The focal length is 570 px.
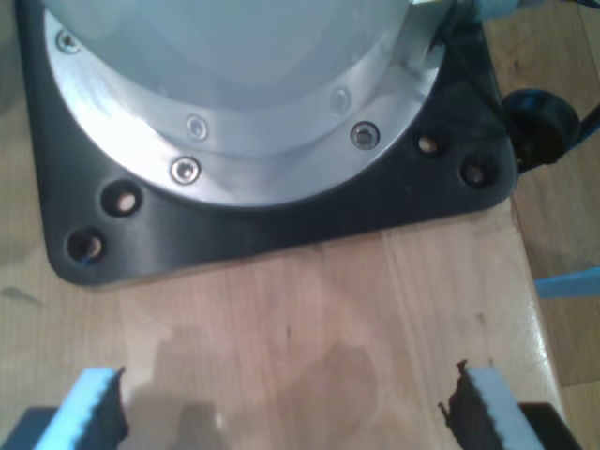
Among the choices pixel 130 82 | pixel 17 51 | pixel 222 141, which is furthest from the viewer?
pixel 17 51

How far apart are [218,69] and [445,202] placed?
0.347ft

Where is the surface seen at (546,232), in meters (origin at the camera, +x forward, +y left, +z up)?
(1.022, -0.434, -0.005)

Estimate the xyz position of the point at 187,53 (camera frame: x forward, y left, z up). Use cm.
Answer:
(8.6, 1.7, 2.6)

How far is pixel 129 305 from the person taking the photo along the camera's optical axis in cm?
17.8

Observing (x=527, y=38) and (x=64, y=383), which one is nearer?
(x=64, y=383)

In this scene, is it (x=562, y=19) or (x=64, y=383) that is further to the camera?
(x=562, y=19)

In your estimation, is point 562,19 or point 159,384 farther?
point 562,19

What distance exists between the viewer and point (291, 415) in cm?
17.3

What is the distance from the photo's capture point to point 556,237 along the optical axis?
102.0 centimetres

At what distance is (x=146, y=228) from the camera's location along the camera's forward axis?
17.7cm

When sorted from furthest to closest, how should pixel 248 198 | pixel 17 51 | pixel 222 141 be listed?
pixel 17 51 → pixel 248 198 → pixel 222 141

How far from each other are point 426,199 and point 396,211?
1.0 centimetres

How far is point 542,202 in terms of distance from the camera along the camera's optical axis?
3.376ft

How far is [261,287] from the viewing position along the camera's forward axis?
17.8cm

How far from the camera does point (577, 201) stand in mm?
1029

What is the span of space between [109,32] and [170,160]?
80 millimetres

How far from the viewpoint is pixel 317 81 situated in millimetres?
101

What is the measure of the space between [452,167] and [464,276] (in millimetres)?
34

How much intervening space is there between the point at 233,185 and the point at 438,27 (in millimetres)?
69

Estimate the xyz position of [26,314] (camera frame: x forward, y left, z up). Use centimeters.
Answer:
(17.7, 8.4, -2.6)

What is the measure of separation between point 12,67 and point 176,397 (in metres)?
0.119

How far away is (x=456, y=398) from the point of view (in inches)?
4.99
